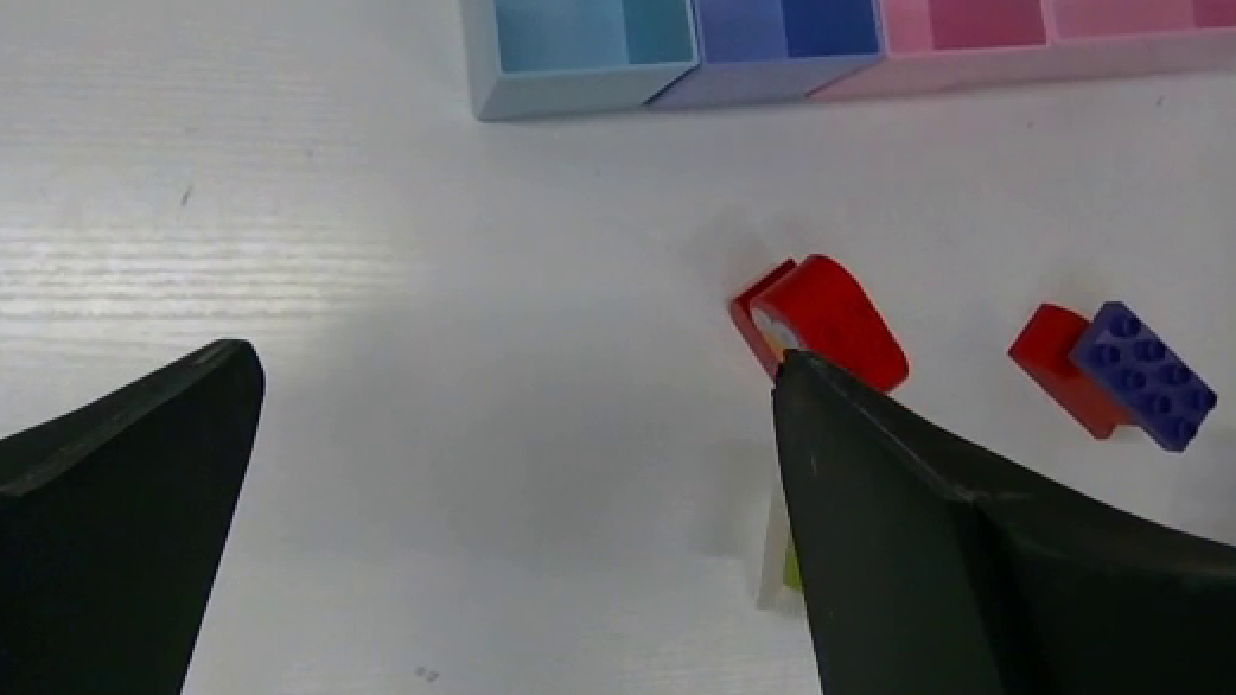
The breadth of the lego seen at column 1120, row 349 is about 3.0 cm.
Lengthwise, the lego seen at column 1120, row 349 comes in at around 6.4 cm.
The distance between the lens and the lego seen at column 1120, row 349 is 38.8 cm.
